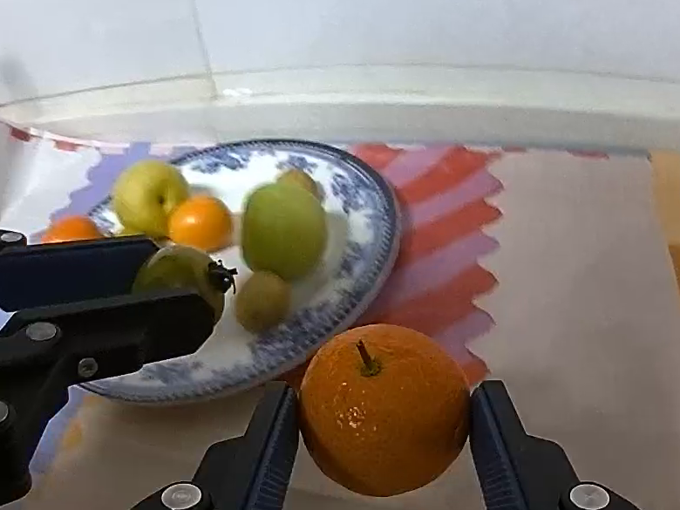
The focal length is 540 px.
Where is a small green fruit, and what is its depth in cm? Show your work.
Position in the image: (286, 222)
Edges: (242, 219), (326, 243)
Span in the image = sqrt((326 - 242)^2 + (243 - 219)^2) = 87 px
Actual span ≈ 4.2 cm
Distance = focal length * actual span / span in the image = 540 * 4.2 / 87 = 26.1 cm
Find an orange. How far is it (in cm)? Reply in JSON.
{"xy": [383, 396], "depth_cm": 10.4}
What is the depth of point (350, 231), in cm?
28.6
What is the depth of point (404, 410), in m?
0.103
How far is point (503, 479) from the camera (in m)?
0.084
